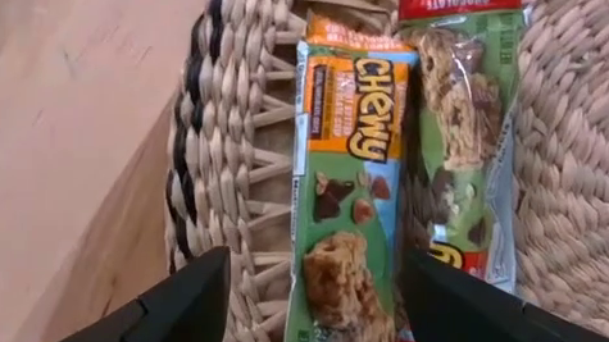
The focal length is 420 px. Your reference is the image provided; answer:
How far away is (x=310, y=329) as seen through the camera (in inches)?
4.92

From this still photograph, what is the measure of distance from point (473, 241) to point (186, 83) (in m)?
0.107

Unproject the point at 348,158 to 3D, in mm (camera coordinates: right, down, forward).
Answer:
(13, -4, 130)

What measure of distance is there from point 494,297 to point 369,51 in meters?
0.090

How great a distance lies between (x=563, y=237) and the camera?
15.7 centimetres

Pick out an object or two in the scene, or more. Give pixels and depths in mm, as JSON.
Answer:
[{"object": "orange-and-green wrapper", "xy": [346, 208], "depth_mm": 128}]

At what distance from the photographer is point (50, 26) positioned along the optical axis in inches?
5.68

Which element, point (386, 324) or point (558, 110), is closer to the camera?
point (386, 324)

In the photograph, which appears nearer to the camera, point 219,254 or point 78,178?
point 219,254

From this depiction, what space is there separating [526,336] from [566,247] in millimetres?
113

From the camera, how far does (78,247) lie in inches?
5.38

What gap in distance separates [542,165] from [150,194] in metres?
0.144

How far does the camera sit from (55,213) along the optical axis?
137 millimetres

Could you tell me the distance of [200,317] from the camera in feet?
0.253

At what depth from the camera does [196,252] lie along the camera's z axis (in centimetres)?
13.9

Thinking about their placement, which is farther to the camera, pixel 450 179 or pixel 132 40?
pixel 132 40

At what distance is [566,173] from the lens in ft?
0.520

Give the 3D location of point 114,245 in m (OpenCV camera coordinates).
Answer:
(-0.066, 0.026, 0.139)
